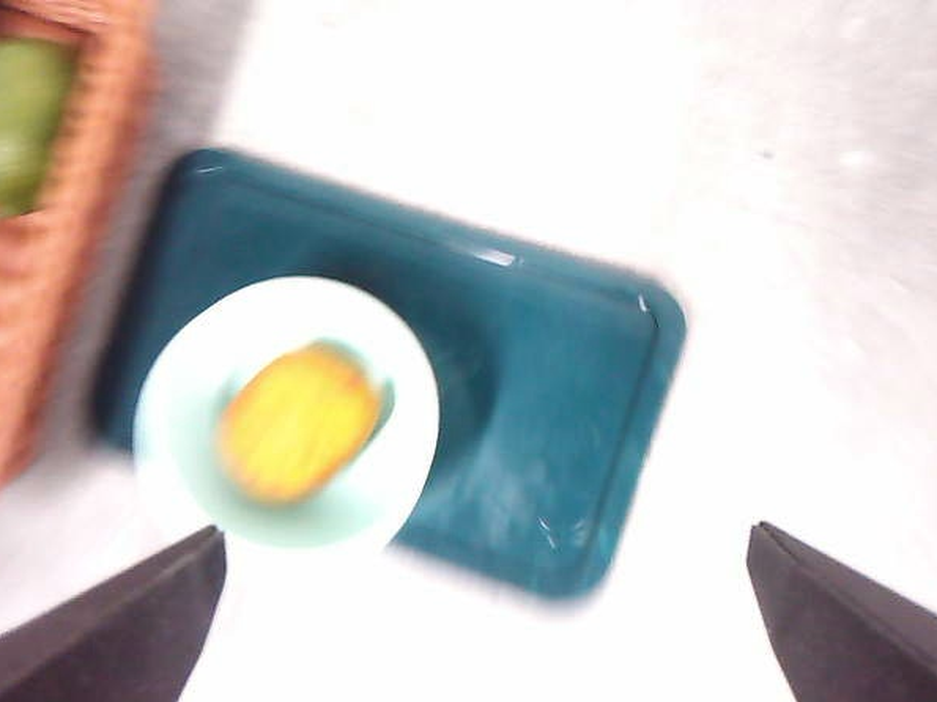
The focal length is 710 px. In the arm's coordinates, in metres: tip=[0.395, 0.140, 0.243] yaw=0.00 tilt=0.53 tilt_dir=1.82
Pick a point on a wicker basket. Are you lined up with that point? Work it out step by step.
Wicker basket: at (10, 350)
Spot straight below the gripper: (548, 502)
Offset right in the image ≈ -0.219 m
Offset up in the image ≈ 0.061 m
Image right, in the arm's axes = (cos(yaw), sin(yaw)) = (cos(0.00), sin(0.00)) = (1.000, 0.000)
Image up, in the arm's axes = (-sin(yaw), cos(yaw)) = (0.000, 1.000)
Move = offset right × image right + offset up × image up = -0.219 × (1.000, 0.000) + 0.061 × (0.000, 1.000) = (-0.219, 0.061) m
Goal = tip + move = (0.395, 0.140) + (-0.219, 0.061) = (0.176, 0.201) m
Length of the move = √((-0.219)² + 0.061²) = 0.227 m
Lined up (within 0.02 m)? 0.227 ≥ 0.02, so no
